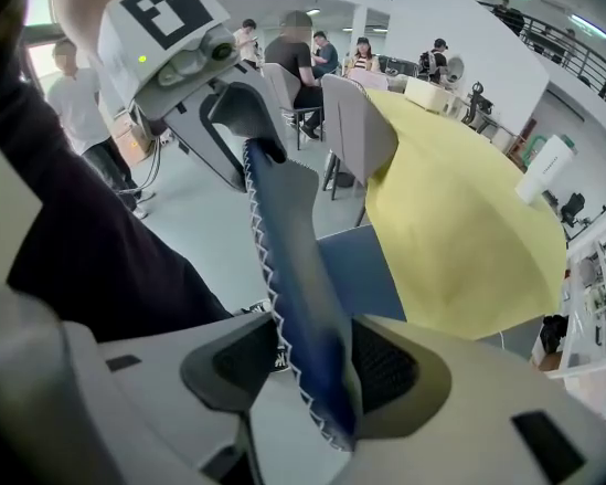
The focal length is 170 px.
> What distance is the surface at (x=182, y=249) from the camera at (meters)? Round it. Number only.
1.16
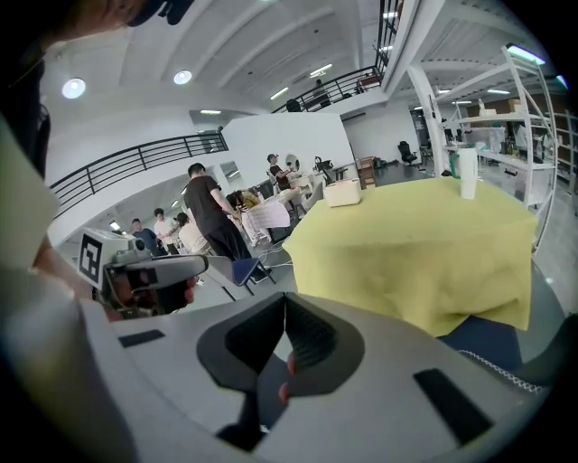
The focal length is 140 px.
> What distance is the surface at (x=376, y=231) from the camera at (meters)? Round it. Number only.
0.47
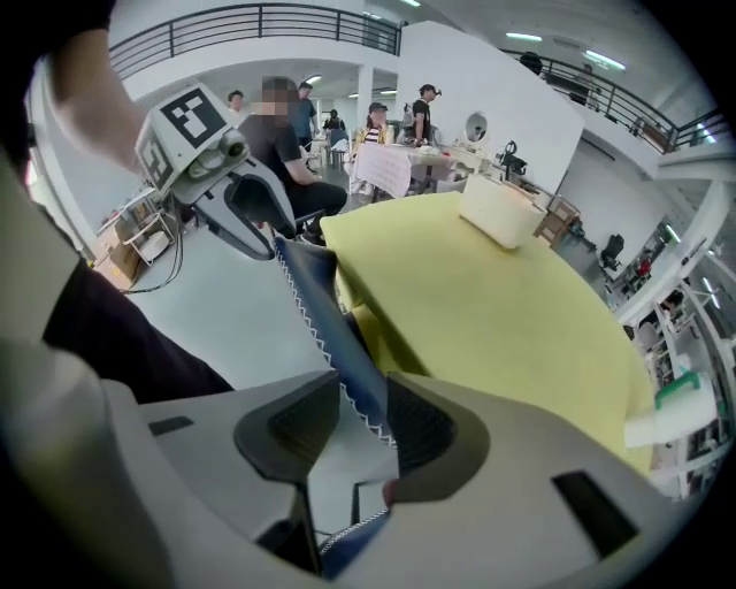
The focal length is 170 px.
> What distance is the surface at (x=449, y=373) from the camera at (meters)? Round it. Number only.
0.20
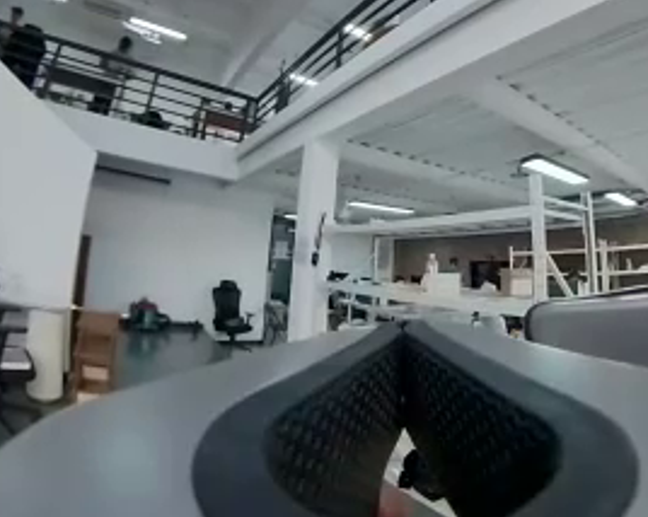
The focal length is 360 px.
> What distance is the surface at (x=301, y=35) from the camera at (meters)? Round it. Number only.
6.12
